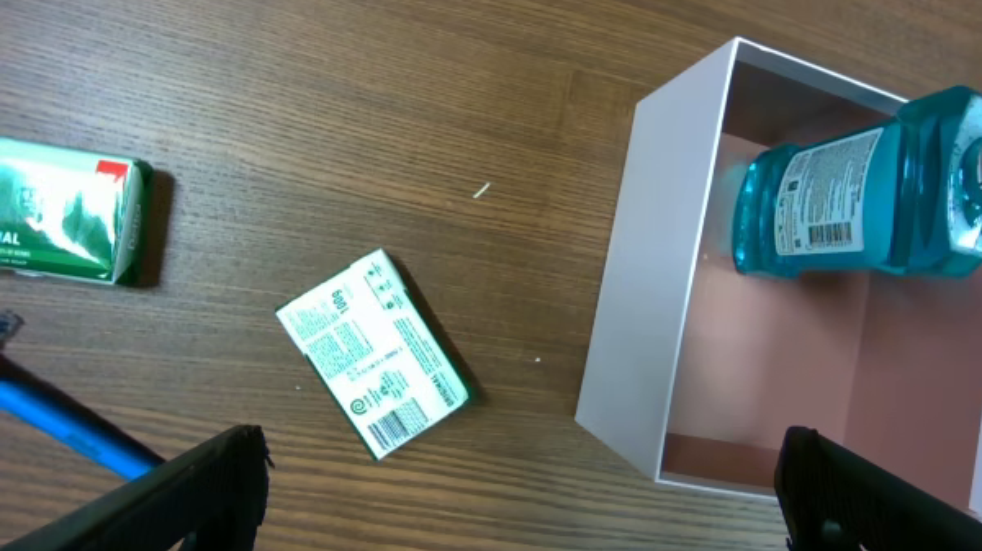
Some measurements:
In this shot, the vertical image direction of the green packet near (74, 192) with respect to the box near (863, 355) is up.
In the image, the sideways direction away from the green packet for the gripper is right.
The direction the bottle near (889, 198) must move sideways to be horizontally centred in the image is left.
